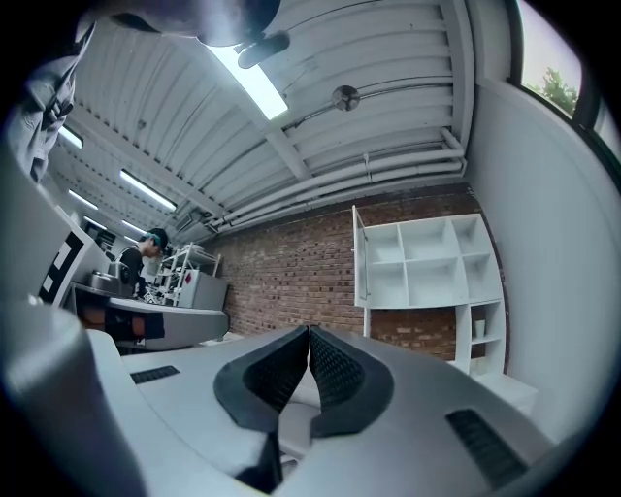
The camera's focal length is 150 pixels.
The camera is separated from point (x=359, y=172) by 1.33 m.
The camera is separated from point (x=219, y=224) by 2.54 m.
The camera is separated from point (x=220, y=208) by 2.60 m.
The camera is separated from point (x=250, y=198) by 2.38 m.
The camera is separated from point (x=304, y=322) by 1.44 m.
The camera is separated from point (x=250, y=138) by 1.40 m.
